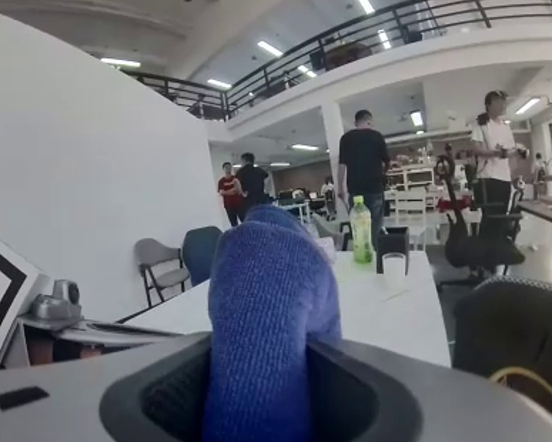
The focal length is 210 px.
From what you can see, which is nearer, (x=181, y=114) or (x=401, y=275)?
(x=401, y=275)

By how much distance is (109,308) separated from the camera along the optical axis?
1506mm

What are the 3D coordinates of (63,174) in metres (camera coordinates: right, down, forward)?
(-1.696, -0.390, 1.254)

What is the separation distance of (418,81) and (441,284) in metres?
2.726

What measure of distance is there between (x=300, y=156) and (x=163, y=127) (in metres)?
5.968

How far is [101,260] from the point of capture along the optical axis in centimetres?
150.1

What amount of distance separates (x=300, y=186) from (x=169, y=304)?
8660mm

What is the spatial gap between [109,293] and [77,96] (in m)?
1.789

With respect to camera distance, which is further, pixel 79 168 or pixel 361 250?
pixel 79 168

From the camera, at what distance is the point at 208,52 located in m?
4.674

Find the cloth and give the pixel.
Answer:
[268,331]

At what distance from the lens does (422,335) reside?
313 millimetres

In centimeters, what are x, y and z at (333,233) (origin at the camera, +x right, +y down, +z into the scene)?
(46.5, 9.8, 172.9)

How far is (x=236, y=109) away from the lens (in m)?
4.783

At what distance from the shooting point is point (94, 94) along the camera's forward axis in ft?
4.667

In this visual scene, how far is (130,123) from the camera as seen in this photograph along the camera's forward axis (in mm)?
1728

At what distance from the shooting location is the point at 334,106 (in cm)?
320.1

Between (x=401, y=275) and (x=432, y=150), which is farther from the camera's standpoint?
(x=432, y=150)
